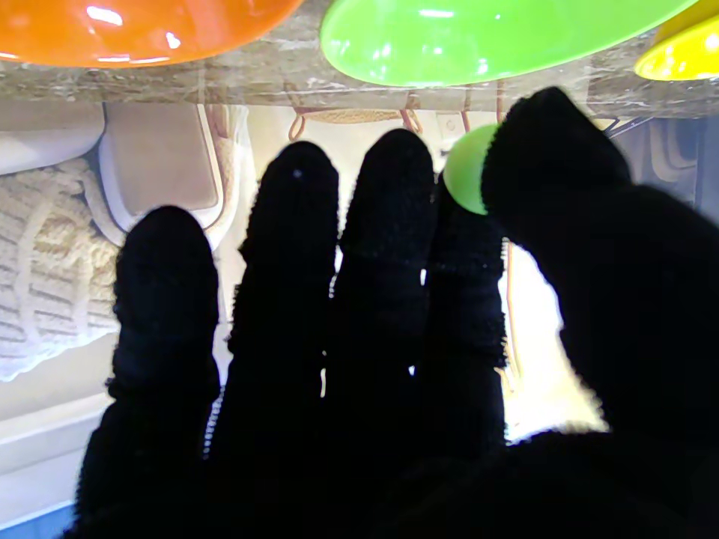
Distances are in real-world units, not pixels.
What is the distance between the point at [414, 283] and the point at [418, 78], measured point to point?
approximately 187 mm

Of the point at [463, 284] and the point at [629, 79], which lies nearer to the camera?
the point at [463, 284]

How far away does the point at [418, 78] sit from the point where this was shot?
approximately 241 mm

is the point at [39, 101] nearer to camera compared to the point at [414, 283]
nope

